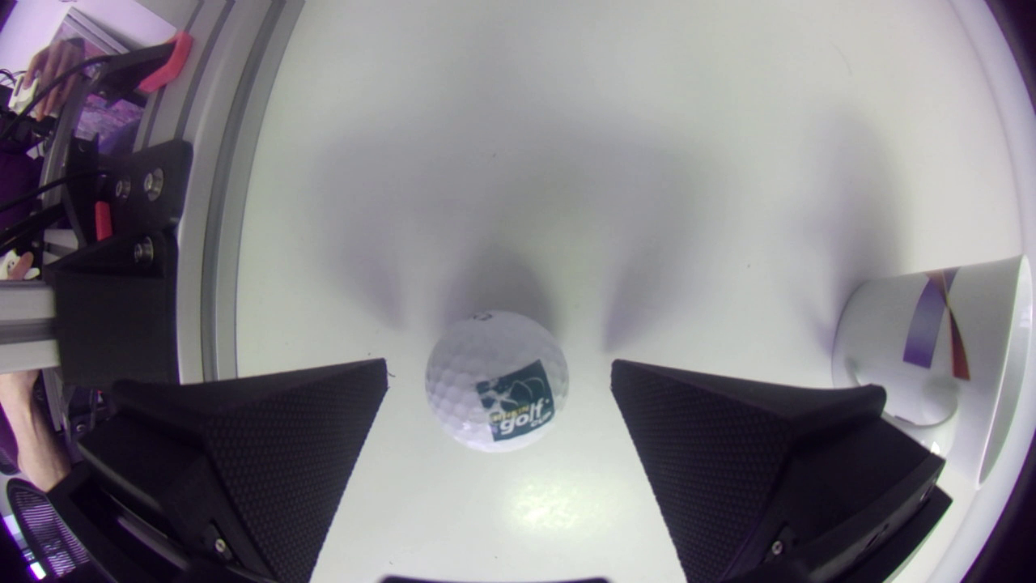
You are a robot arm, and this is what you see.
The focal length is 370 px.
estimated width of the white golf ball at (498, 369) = 0.04 meters
